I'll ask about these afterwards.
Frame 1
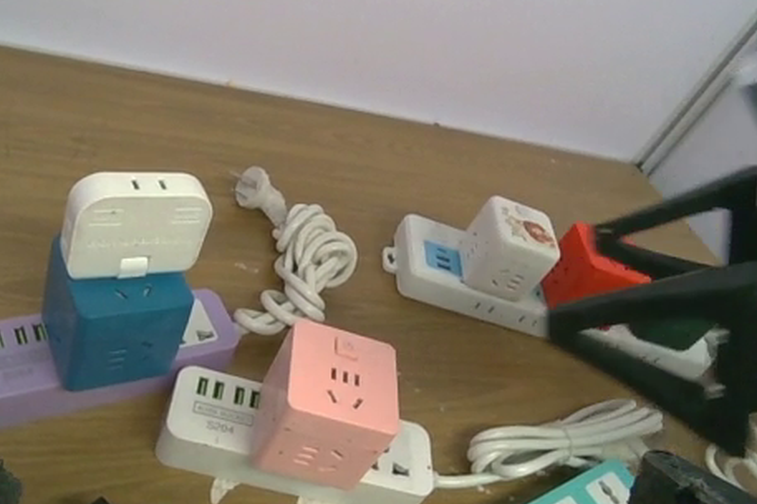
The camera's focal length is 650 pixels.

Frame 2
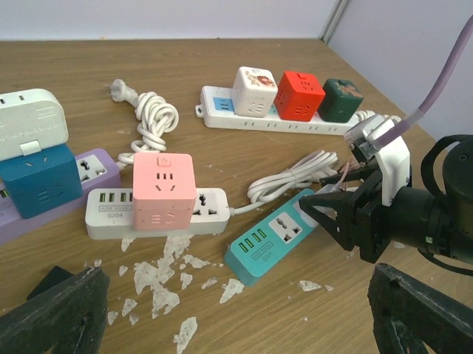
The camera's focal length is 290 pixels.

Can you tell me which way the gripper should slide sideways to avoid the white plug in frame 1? left
